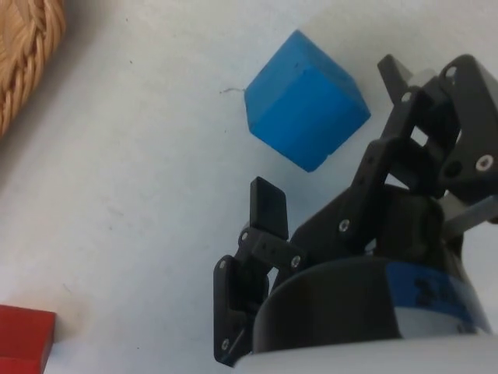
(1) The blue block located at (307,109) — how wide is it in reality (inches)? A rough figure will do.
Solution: 3in
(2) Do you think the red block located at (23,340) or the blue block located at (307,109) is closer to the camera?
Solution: The blue block
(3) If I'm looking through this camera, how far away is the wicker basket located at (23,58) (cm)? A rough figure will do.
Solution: 22cm
